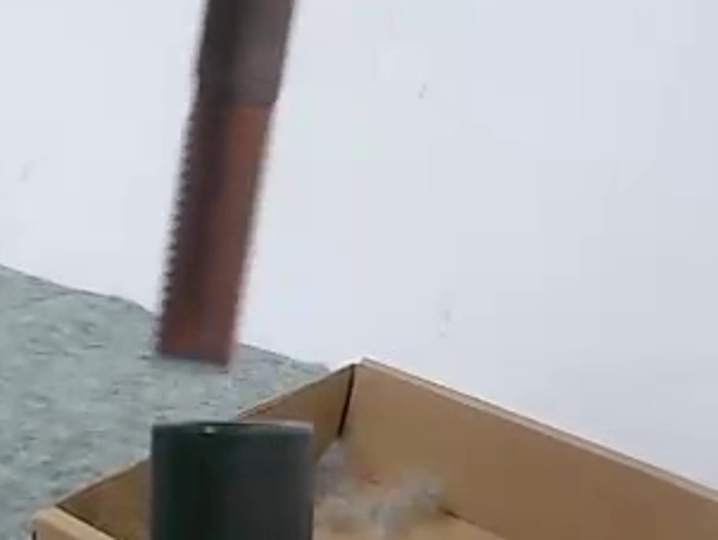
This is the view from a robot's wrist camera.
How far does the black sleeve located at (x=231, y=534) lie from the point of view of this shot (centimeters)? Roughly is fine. 12 cm
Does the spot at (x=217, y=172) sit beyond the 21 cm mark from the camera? nope
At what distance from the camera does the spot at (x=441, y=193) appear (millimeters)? 488 mm
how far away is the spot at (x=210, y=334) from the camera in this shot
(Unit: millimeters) 130 mm
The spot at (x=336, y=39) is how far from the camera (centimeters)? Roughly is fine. 49 cm
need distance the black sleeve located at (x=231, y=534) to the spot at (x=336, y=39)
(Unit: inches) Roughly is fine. 15 in
